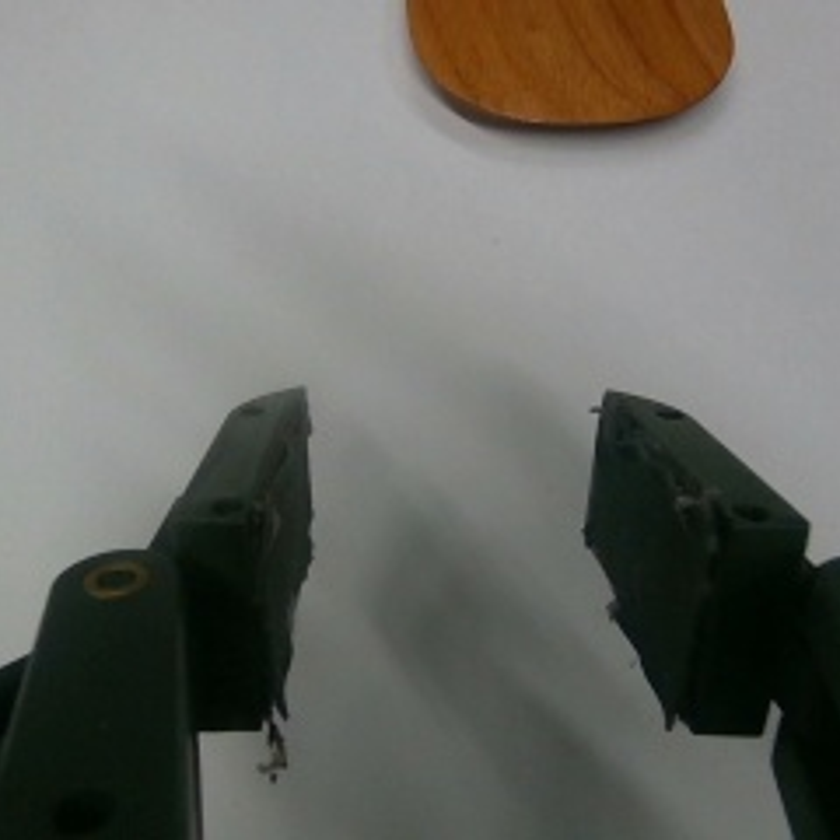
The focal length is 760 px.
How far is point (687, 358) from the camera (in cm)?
15.4
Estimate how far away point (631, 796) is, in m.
0.12
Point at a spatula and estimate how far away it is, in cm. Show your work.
Location: (575, 54)
Edge pixels: (421, 64), (729, 64)
Size in pixels = 729 − 421 = 308 px
Real size ≈ 7.2 cm
Distance = focal length × real size ÷ size in pixels = 760 × 7.2 ÷ 308 = 17.8 cm
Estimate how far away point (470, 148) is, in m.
0.17
